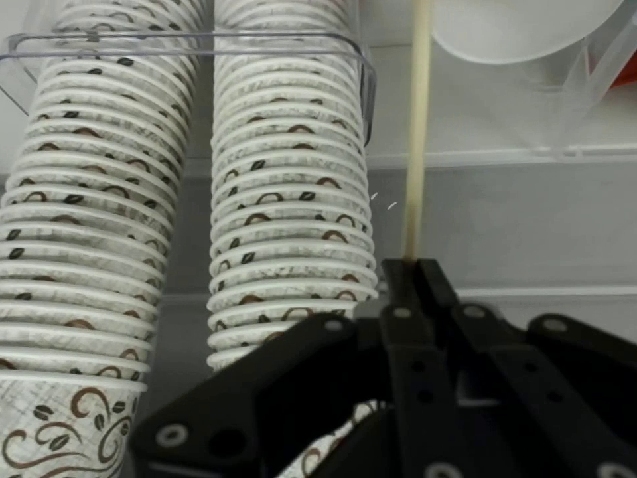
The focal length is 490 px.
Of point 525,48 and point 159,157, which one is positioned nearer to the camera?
point 525,48

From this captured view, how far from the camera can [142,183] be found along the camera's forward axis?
0.259 m

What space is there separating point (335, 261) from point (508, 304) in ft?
0.559

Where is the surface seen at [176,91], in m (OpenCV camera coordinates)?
(-0.085, -0.087, 0.290)

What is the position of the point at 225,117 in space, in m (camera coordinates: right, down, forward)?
(-0.051, -0.067, 0.268)

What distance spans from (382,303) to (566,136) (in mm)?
256

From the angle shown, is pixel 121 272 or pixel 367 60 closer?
pixel 121 272

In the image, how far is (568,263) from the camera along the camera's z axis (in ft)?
1.119

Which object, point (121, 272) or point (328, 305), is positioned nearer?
point (328, 305)

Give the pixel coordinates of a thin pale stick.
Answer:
(417, 133)

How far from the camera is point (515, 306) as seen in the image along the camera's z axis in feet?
1.104

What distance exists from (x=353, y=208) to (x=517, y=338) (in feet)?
0.455

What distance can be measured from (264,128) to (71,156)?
9.6 centimetres

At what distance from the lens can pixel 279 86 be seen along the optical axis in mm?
252

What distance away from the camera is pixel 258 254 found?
22.5cm

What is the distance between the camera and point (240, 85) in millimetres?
261

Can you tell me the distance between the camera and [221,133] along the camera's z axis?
26.6cm

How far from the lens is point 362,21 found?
380mm
